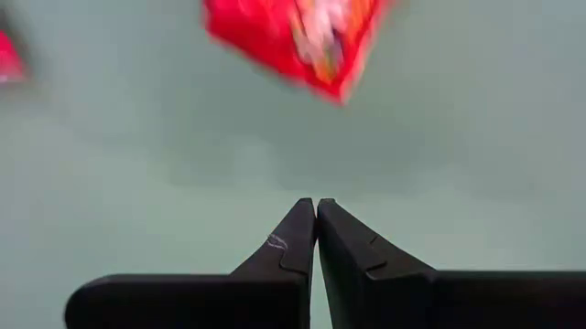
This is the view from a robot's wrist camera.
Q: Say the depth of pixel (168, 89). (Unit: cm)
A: Approx. 15.1 cm.
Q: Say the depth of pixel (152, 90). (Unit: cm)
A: Approx. 15.2 cm.
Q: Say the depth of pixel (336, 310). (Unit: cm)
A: Approx. 8.1 cm.
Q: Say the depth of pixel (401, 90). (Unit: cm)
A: Approx. 14.3 cm.
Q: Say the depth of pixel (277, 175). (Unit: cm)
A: Approx. 16.0 cm.
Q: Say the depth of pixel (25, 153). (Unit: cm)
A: Approx. 16.8 cm.
